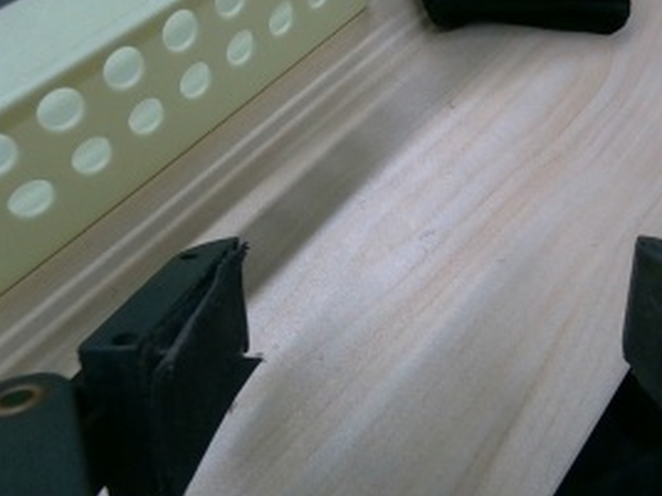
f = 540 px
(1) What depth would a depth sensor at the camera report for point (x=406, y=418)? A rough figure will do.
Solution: ~0.12 m
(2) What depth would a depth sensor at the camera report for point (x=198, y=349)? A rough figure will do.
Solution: ~0.08 m
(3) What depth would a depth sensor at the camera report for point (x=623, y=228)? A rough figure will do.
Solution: ~0.14 m
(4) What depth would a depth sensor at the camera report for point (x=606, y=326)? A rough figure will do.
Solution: ~0.12 m
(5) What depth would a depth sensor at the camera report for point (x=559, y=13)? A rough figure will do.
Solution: ~0.17 m
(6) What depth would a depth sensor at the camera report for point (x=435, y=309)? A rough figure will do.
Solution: ~0.13 m
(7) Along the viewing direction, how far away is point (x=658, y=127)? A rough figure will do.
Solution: ~0.15 m
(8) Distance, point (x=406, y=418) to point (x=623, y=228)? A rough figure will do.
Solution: ~0.08 m
